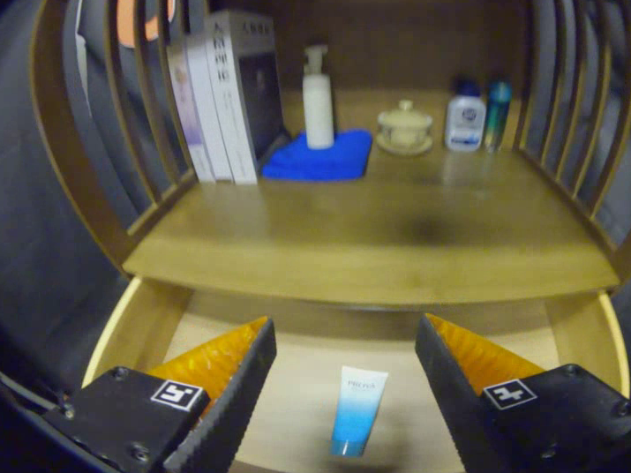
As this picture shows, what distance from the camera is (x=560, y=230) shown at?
0.704 feet

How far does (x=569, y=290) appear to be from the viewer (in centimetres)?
16.4

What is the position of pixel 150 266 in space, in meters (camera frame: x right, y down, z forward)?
(-0.174, 0.039, 0.260)

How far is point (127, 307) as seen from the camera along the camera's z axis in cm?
24.5

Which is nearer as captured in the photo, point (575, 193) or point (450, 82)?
point (575, 193)

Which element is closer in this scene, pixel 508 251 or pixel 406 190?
pixel 508 251

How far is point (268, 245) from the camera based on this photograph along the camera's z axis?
0.864 ft

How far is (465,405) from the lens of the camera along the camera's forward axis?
68mm

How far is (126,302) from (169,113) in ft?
0.947

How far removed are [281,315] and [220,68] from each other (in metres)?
0.366

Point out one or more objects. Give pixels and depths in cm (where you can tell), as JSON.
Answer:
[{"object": "saucer", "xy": [398, 150], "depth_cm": 38.3}, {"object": "blue cloth", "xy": [318, 157], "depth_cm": 37.2}, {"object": "white pump bottle", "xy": [318, 101], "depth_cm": 38.9}, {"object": "small white bottle", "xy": [465, 121], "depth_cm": 35.6}, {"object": "drawer", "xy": [131, 331], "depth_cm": 24.4}, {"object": "blue-and-white tube", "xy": [356, 410]}]

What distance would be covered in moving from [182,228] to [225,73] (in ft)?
0.732

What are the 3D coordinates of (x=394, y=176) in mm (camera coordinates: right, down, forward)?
(97, -84, 337)

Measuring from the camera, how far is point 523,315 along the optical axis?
0.275m

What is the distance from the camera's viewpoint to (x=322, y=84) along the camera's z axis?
37.5cm

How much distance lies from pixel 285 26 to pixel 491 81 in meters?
0.368

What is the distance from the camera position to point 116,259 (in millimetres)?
261
